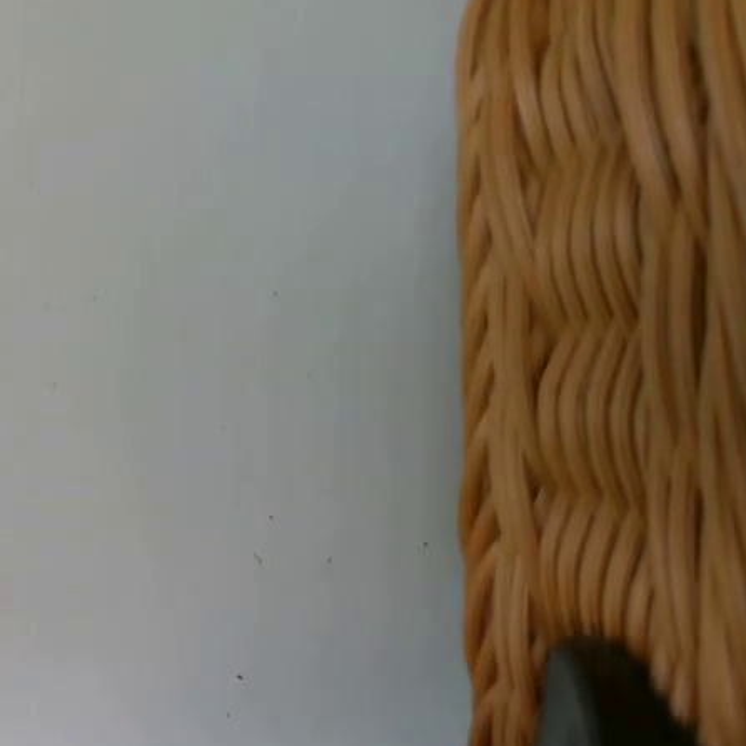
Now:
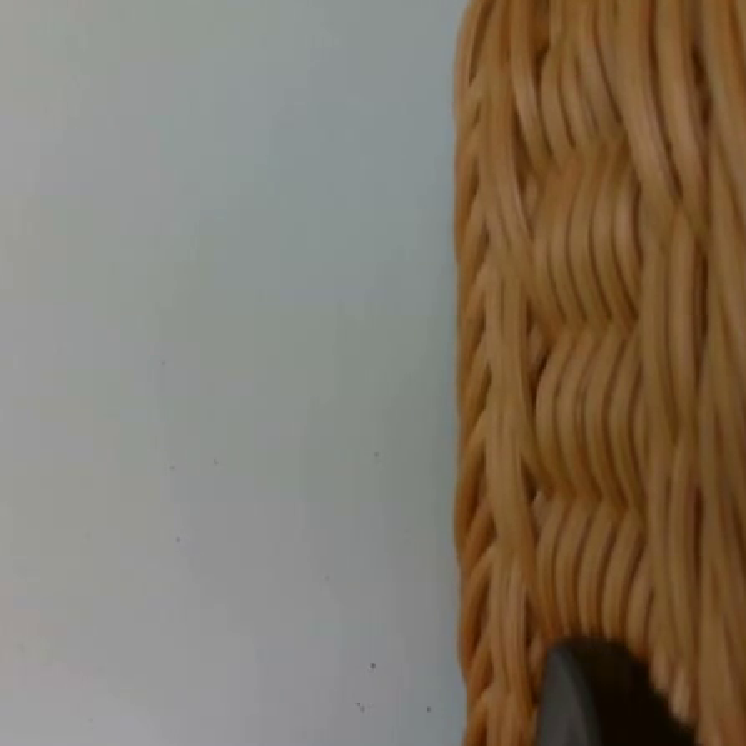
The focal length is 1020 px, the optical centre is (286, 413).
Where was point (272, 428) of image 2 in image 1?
[155, 250]
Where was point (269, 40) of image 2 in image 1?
out of view
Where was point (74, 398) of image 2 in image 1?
out of view
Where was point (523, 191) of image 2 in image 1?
moved
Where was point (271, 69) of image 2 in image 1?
out of view
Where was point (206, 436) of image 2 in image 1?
[79, 259]
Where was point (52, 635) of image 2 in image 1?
out of view
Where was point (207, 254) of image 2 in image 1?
[71, 47]
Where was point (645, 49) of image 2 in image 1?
moved
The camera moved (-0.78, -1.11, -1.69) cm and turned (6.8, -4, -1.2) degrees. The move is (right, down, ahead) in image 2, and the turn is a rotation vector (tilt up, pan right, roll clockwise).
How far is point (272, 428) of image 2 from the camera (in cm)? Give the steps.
Match in image 1: (155, 250)
Lens distortion: small
Corrected for the turn = (155, 250) rotated by (-6.8, 4, 1.2) degrees = (230, 371)
Parallax in y = 371 - 428 = -57 px
Pixels from centre = 371 - 413 = -42 px
Depth = (focal length × move down - pixels from centre × move ahead) / parallax = (1020 × (-1.11) - (-42) × (-1.69)) / (-57) = (-1132.2 - 70.98) / (-57) = -1203.18 / (-57) = 21.1 cm
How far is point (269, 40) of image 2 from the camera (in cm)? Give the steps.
Match in image 1: out of view, so can't triangulate
Depth by eye ≈ 21.8 cm
